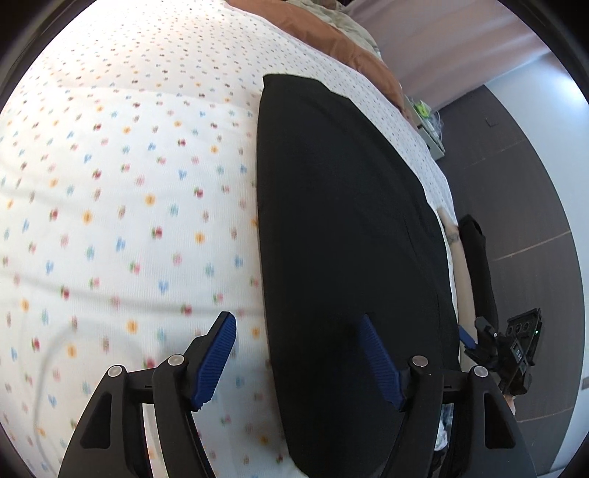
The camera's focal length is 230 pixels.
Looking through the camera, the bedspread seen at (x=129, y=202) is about 0.119m away.
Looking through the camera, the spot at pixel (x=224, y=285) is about 0.151m away.
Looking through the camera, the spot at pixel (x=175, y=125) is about 0.156m away.
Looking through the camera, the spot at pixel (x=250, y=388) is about 0.139m away.
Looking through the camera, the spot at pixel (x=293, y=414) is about 0.129m away.
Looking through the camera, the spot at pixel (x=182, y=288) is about 0.131m away.
